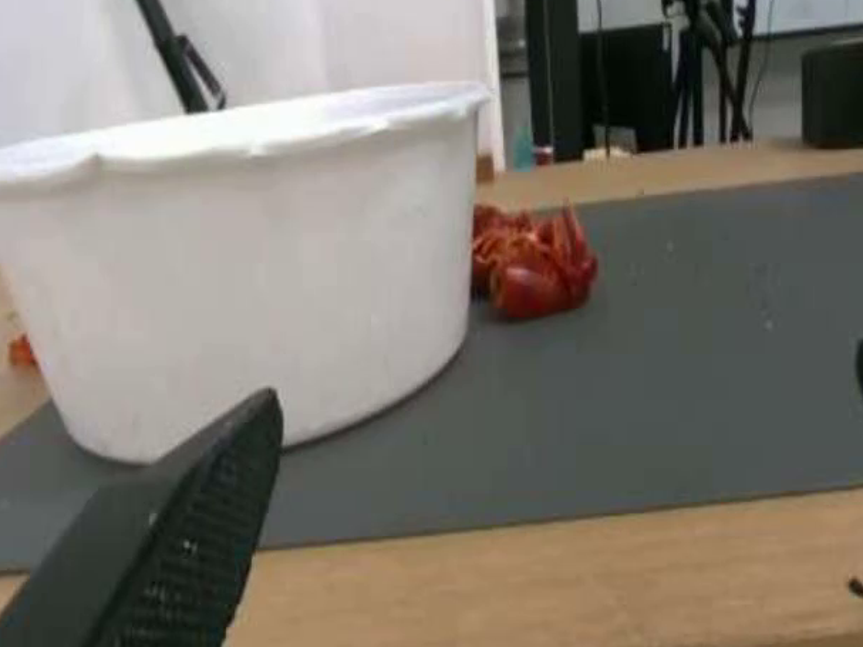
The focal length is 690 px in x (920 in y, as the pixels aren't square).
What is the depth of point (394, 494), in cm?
23.4
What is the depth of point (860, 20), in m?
2.54
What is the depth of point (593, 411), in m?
0.27
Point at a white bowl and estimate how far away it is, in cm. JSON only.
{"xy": [238, 263], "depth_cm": 23.3}
